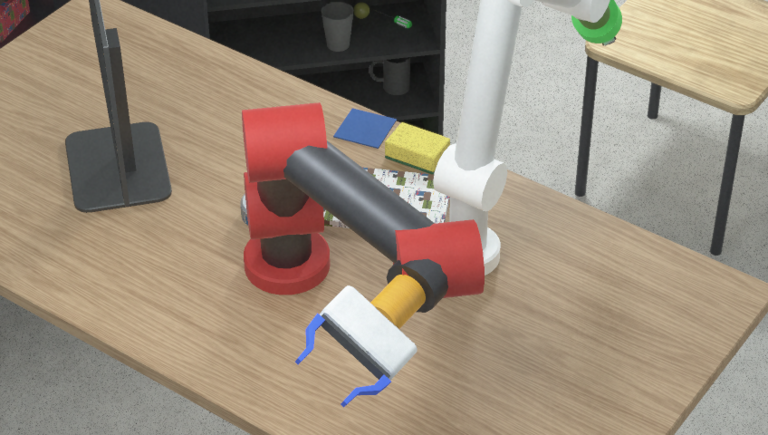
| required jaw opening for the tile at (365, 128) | 0.09 meters |
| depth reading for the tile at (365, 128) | 3.16 meters |
